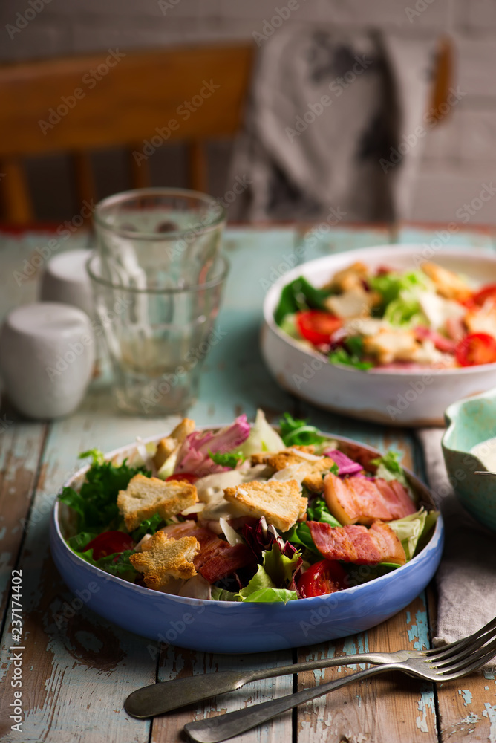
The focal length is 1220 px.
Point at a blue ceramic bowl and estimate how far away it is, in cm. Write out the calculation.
Location: (240, 615)
Endpoints: (76, 594), (430, 579)
Size in the image = √((430 − 76)² + (594 − 579)²) = 354 px
Real size ≈ 17.3 cm
Distance = focal length × real size / size in the image = 1220 × 17.3 / 354 = 59.6 cm
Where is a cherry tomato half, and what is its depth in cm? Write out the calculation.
Location: (322, 579)
Endpoints: (298, 588), (344, 570)
Size in the image = √((344 − 298)² + (588 − 570)²) = 49 px
Real size ≈ 2.5 cm
Distance = focal length × real size / size in the image = 1220 × 2.5 / 49 = 62.2 cm
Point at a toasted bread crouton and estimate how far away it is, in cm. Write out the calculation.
Location: (270, 501)
Endpoints: (224, 492), (306, 509)
Size in the image = √((306 − 224)² + (509 − 492)²) = 84 px
Real size ≈ 4.2 cm
Distance = focal length × real size / size in the image = 1220 × 4.2 / 84 = 61.0 cm
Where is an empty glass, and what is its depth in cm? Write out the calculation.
Location: (157, 333)
Endpoints: (152, 276), (158, 414)
Size in the image = √((158 − 152)² + (414 − 276)²) = 138 px
Real size ≈ 9.4 cm
Distance = focal length × real size / size in the image = 1220 × 9.4 / 138 = 83.1 cm
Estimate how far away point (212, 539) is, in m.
0.618
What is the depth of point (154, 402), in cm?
83.4
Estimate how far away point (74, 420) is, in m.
0.824
